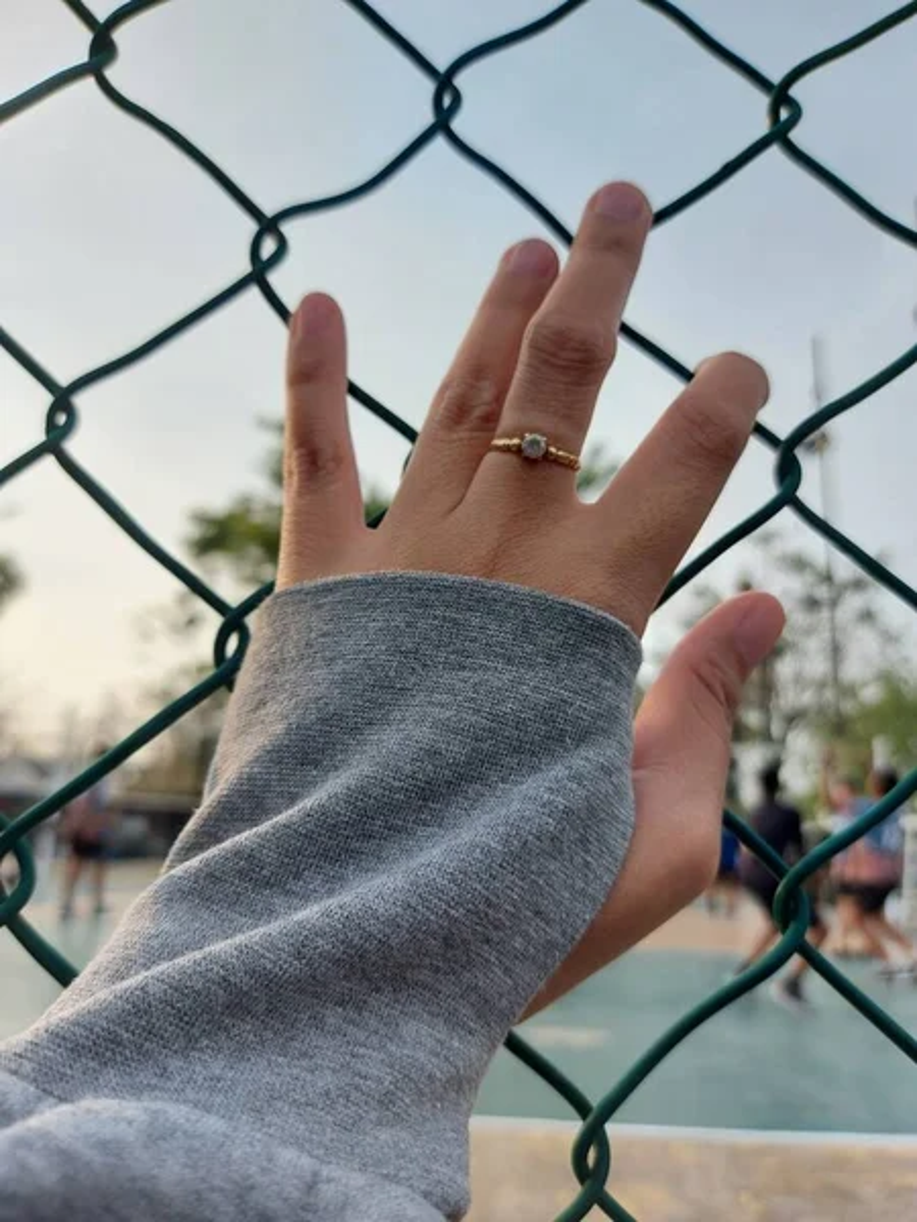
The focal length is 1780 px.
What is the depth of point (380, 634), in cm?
36.1
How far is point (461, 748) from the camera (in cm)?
34.5
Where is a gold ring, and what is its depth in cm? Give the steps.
Location: (536, 451)
Edges: (494, 440), (581, 463)
Size in the image = sqrt((581 - 494)^2 + (463 - 440)^2) = 90 px
True size: about 1.9 cm
Distance from the camera = focal length * true size / size in the image = 1780 * 1.9 / 90 = 37.6 cm
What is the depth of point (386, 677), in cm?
35.5
